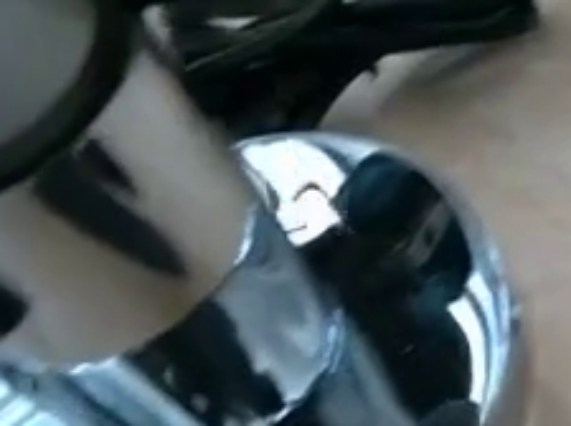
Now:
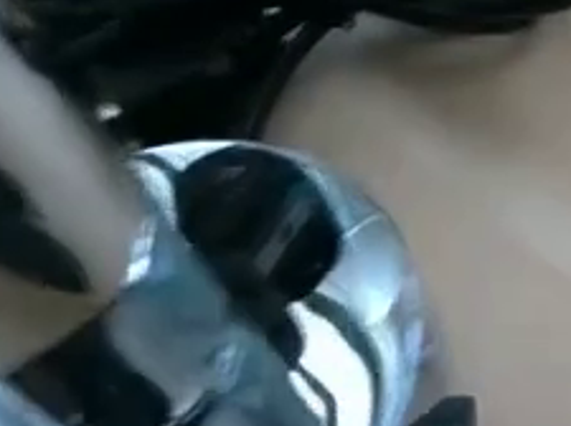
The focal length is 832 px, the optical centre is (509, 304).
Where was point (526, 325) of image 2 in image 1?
out of view
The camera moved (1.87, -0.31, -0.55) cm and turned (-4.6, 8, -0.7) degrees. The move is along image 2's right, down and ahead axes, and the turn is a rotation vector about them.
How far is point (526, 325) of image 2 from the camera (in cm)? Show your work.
In image 1: out of view, so can't triangulate
Depth ≈ 14.1 cm
